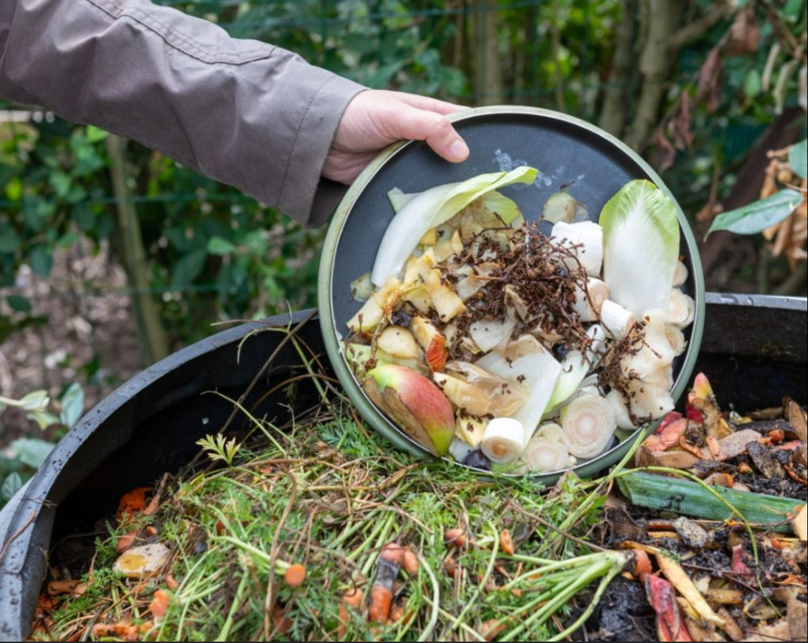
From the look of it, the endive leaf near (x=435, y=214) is 93.8 centimetres from the camera.
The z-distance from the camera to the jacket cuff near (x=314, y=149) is 96.8 centimetres.
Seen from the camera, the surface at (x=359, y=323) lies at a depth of 93.2 centimetres.
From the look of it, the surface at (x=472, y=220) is 96.5 centimetres from the camera.
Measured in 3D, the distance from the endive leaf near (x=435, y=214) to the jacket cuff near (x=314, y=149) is 10.7 centimetres.
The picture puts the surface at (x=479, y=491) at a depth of 89.6 centimetres.
